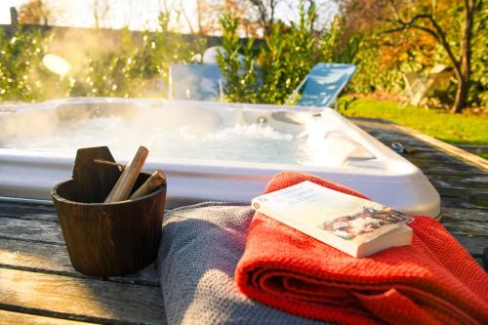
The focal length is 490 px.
Between the surface at (327, 261) and the wooden stick in bucket at (128, 178), the one lying at greater depth is the wooden stick in bucket at (128, 178).
Between the surface at (240, 192) and the book, the one lying at greater depth is the surface at (240, 192).
Between the surface at (359, 243) and the surface at (120, 234), the one lying at greater depth is the surface at (120, 234).
A string stretched from the bucket rim at (102, 204) to the book at (337, 218) would measure 30.5 cm.
As far as I can tell, the wooden bucket at (107, 222) is 65.6 cm from the camera.
The bucket rim appears at a camera distance of 64.8 cm.
